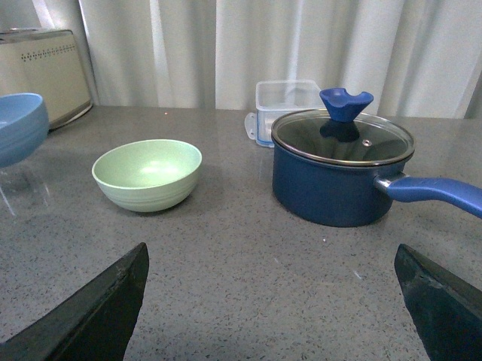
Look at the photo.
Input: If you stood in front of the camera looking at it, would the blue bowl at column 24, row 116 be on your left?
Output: no
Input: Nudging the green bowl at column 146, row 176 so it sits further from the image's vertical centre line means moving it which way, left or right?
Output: left
